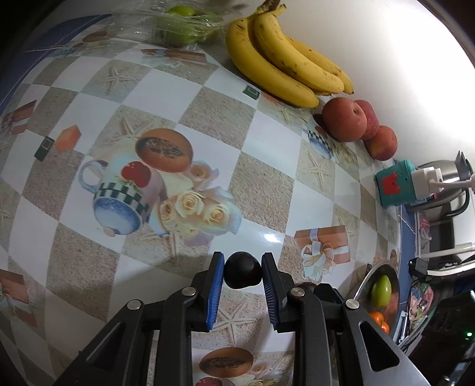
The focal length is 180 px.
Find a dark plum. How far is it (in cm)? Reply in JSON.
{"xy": [241, 273], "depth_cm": 11.0}
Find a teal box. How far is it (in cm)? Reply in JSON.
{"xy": [395, 183], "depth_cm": 24.6}
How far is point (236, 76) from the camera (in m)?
0.189
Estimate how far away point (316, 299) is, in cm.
7.0
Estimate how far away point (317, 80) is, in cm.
17.9
